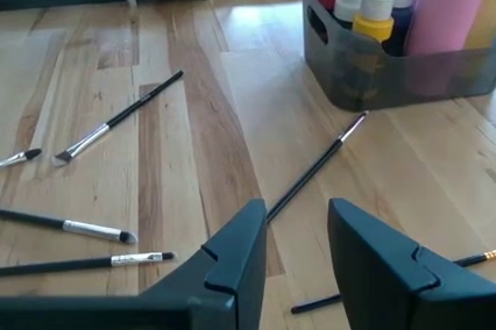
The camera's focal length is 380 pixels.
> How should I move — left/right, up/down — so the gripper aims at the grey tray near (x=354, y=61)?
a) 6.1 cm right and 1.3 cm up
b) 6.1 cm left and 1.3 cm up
a
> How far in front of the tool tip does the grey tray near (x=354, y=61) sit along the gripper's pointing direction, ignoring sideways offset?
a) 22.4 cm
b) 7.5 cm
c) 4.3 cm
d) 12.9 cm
a
